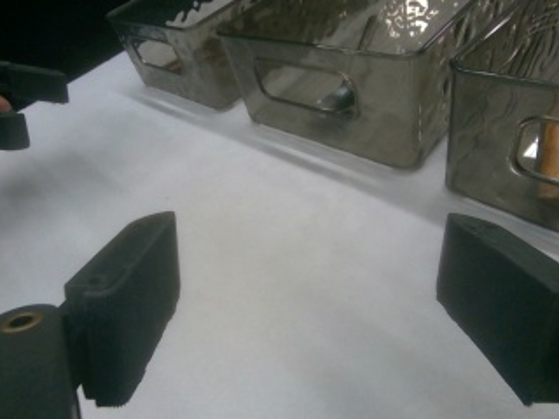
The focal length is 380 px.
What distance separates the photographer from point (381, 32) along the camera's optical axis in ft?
1.193

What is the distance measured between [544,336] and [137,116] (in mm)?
381

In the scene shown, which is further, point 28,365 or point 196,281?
point 196,281

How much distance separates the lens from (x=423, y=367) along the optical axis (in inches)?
6.28

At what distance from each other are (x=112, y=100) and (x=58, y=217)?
17.8 cm

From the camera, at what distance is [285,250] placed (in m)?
0.219

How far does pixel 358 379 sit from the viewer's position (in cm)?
16.2

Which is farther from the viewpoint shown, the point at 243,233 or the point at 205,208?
the point at 205,208

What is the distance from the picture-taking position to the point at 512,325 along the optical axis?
75mm

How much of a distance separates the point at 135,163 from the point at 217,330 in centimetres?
18.5

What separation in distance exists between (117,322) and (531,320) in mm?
75

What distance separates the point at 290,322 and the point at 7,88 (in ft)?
0.909

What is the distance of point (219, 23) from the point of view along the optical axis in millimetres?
297

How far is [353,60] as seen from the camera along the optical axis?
0.200 m

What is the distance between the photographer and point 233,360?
18.1 cm

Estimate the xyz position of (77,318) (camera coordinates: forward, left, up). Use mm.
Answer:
(64, 34, -19)

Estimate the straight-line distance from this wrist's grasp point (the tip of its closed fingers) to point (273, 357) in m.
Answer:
0.091

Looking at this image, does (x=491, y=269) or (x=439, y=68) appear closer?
(x=491, y=269)

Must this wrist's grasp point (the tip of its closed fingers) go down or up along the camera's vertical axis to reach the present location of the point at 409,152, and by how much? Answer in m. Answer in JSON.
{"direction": "up", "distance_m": 0.040}

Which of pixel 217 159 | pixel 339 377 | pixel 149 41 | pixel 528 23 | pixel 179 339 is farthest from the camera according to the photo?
pixel 149 41

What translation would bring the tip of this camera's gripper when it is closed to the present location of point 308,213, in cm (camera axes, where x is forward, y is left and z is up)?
(12.1, -1.0, 0.4)

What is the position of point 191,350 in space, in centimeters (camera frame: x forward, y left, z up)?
(19.0, 4.4, -7.1)

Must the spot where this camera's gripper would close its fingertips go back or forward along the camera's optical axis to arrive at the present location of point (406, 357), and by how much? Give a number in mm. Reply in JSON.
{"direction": "forward", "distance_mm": 52}

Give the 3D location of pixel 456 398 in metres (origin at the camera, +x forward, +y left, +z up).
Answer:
(0.149, -0.069, -0.074)

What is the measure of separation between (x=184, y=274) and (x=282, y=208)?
0.072 metres

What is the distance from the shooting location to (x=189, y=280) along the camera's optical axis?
0.221 meters

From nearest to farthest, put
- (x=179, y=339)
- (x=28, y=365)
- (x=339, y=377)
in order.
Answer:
1. (x=28, y=365)
2. (x=339, y=377)
3. (x=179, y=339)
